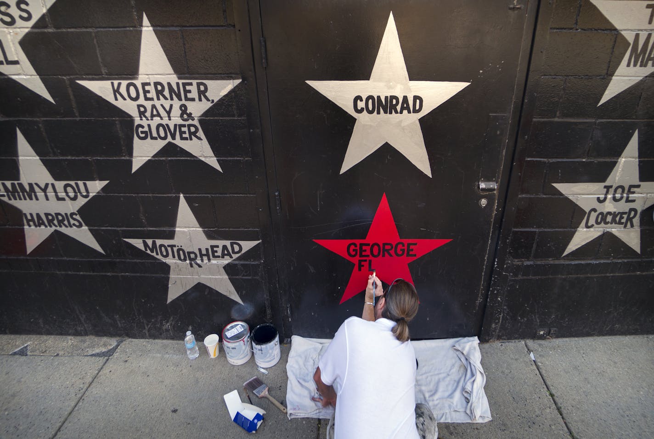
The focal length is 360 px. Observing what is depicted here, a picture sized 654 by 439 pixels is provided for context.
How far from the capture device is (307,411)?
2.28 meters

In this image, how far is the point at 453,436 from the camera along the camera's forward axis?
7.09 feet

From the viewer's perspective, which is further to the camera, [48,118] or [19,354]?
[19,354]

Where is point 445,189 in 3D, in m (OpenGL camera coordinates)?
(0.77, 0.20, -2.31)

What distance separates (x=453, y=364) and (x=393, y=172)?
1.47 meters

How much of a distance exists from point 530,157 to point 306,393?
212cm

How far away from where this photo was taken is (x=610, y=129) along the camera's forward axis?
219 centimetres

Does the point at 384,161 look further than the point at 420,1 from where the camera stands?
Yes

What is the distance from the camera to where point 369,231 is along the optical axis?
2.45 metres

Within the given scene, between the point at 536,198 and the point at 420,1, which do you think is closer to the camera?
the point at 420,1

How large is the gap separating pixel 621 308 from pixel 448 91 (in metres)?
2.16

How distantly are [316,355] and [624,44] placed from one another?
2756 mm

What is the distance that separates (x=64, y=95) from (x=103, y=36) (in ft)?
1.51

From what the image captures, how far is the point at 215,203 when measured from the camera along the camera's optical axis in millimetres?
2408

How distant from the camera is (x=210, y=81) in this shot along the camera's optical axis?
211 cm

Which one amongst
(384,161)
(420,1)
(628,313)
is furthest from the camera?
(628,313)

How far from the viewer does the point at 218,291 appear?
8.80 ft

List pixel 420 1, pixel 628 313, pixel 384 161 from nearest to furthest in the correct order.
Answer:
pixel 420 1 → pixel 384 161 → pixel 628 313

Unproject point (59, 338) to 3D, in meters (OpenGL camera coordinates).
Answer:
(-2.17, -0.97, -2.89)

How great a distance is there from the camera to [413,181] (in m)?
2.29

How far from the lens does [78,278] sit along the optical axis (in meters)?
2.71

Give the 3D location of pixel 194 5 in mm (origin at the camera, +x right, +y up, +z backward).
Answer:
(-735, 1187, -1974)

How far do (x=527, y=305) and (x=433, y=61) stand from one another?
1.90m
